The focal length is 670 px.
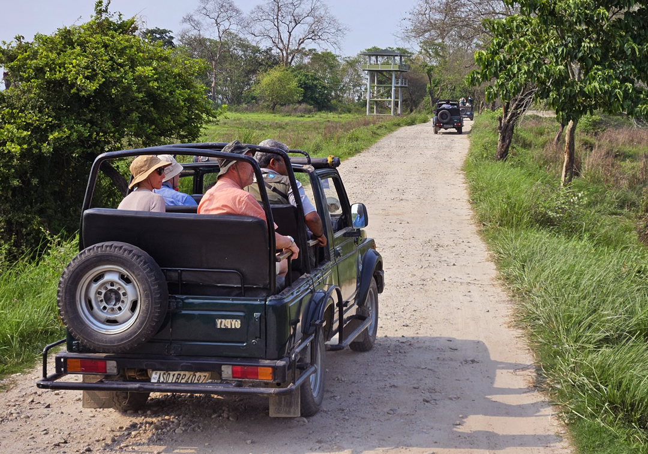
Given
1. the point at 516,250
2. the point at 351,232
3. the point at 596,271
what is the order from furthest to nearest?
the point at 516,250 > the point at 596,271 > the point at 351,232

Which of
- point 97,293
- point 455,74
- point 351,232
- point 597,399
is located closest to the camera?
point 97,293

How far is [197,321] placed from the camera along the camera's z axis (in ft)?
13.0

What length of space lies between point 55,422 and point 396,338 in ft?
11.2

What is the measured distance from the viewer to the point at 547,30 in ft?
39.2

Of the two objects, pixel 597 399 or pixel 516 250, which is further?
pixel 516 250

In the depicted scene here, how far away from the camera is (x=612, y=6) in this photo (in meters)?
11.7

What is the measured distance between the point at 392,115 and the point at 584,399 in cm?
5388

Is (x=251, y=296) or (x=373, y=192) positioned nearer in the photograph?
(x=251, y=296)

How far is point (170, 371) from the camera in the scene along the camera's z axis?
13.0 feet

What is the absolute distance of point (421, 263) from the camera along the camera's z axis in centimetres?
1019

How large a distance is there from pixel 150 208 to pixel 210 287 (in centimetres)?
82

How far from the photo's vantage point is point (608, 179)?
62.6ft

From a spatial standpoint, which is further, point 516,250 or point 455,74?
point 455,74

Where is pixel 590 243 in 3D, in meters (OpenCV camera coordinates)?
(4.10, 0.25, 10.29)

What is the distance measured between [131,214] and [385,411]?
2319 millimetres

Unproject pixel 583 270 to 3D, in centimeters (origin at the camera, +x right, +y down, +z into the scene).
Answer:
(310, 52, 800)

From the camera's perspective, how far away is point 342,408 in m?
4.90

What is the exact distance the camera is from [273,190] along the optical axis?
5035mm

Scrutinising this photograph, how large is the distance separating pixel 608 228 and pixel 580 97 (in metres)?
2.49

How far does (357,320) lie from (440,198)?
10743mm

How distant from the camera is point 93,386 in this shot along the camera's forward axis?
156 inches

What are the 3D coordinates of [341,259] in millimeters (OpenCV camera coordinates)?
(146, 266, 5531)
